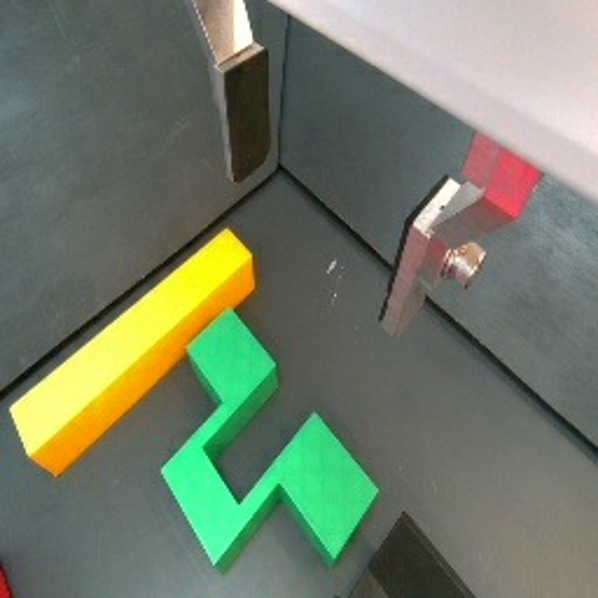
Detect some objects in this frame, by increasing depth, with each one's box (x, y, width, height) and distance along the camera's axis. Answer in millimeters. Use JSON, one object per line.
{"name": "red block", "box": [463, 133, 77, 87], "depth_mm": 88}
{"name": "green zigzag block", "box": [161, 311, 217, 261], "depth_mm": 247}
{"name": "yellow rectangular block", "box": [9, 229, 246, 245], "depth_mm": 261}

